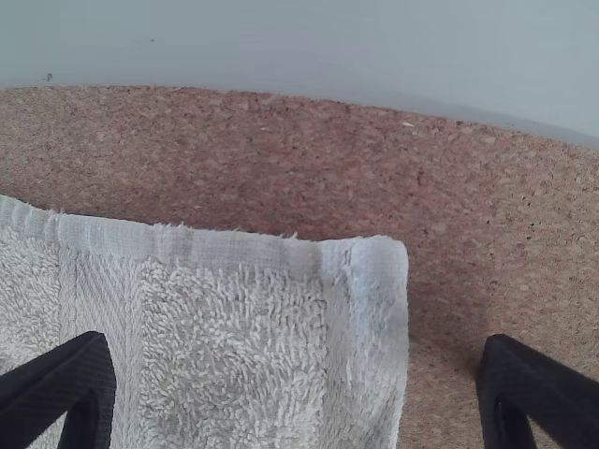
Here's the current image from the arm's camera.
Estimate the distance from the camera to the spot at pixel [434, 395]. 10.7 cm
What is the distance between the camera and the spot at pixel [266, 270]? 11.3 cm
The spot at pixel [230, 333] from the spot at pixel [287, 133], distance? 4.7 cm
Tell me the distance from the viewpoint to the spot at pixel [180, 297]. 11.8 cm
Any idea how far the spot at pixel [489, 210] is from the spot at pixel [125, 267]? 8.6 cm
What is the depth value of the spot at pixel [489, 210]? 10.3 cm
